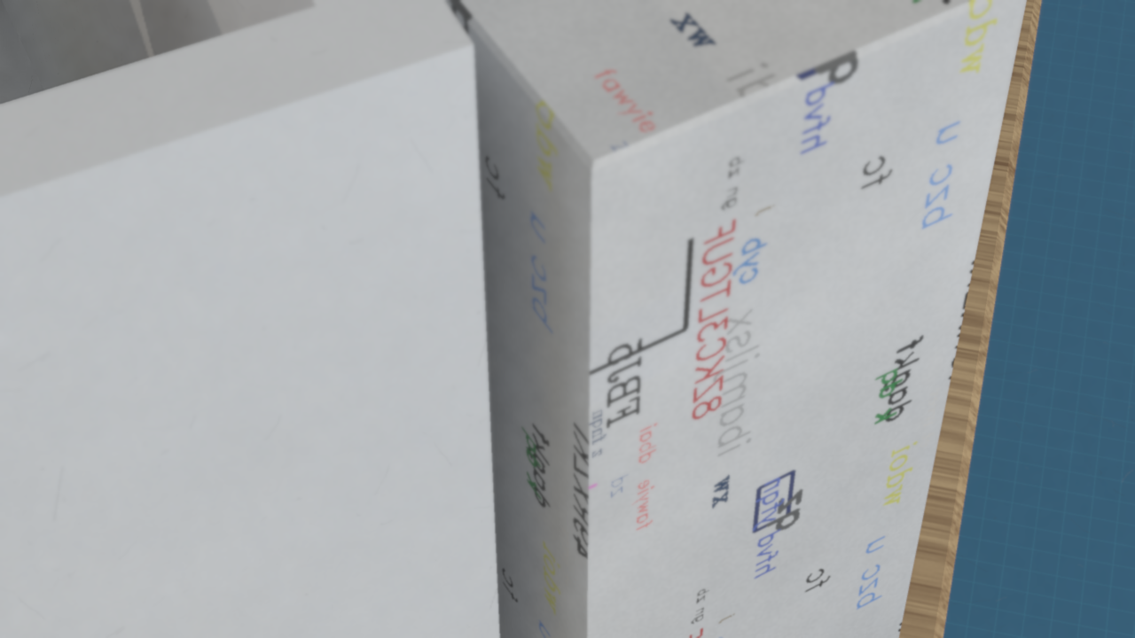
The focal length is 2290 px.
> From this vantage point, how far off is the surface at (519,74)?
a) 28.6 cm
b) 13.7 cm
a)
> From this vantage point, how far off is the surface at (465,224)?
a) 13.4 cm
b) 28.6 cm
b)
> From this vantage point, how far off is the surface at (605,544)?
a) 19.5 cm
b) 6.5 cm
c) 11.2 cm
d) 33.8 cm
d)
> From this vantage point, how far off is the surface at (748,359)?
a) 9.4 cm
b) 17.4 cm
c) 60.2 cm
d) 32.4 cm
d)
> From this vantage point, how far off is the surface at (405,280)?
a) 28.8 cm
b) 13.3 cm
a)
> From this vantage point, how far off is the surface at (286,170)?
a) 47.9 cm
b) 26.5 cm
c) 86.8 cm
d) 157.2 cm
b)
